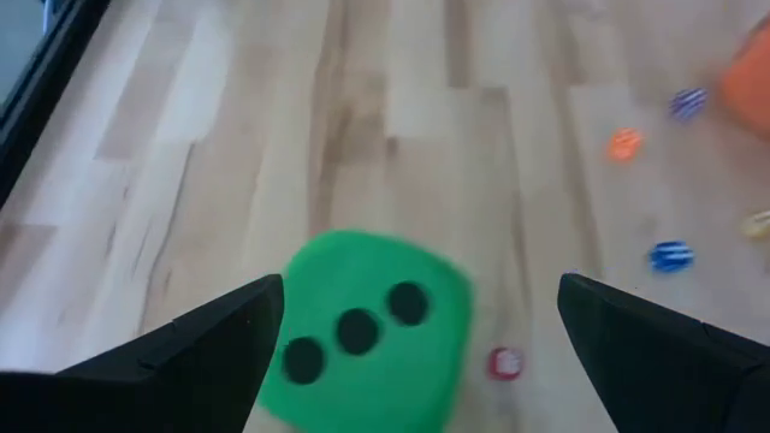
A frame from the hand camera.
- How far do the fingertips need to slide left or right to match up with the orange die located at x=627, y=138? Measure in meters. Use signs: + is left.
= -0.143
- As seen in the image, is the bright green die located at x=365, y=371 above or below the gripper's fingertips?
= Below
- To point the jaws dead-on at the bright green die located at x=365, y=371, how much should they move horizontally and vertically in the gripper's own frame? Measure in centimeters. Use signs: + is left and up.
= [1.8, -4.2]
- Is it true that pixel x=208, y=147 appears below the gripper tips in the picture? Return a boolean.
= False
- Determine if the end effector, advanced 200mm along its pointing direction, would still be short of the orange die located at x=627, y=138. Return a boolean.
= False
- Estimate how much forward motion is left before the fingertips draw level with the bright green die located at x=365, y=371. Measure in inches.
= 0.6
